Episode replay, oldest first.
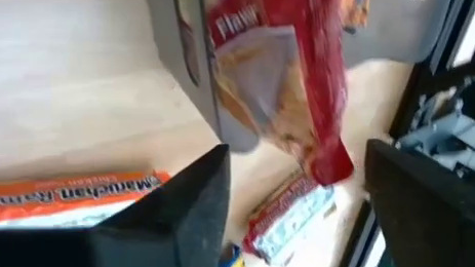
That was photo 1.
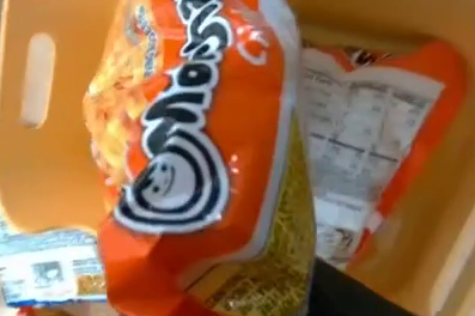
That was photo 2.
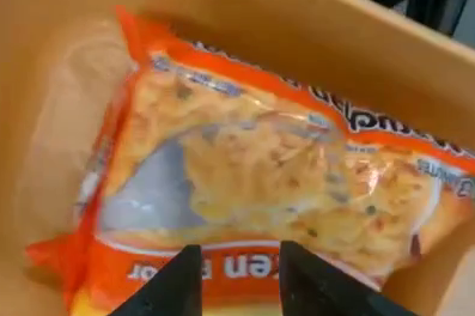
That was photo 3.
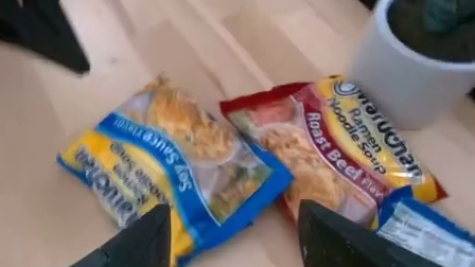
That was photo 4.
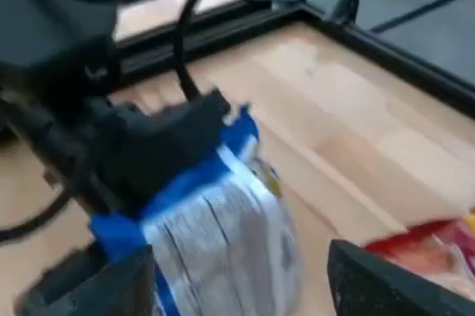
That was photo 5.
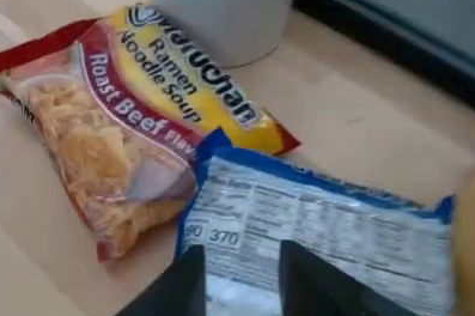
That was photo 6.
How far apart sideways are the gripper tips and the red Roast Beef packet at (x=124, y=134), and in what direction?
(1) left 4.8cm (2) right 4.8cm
(1)
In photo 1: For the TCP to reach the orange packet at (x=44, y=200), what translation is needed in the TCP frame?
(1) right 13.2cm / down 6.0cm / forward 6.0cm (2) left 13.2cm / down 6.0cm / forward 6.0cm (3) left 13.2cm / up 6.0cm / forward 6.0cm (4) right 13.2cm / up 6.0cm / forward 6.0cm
(2)
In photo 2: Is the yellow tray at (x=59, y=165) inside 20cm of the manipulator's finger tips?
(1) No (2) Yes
(2)
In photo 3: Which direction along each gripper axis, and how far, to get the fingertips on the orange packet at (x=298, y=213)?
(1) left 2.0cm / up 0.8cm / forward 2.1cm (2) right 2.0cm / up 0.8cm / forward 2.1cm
(2)
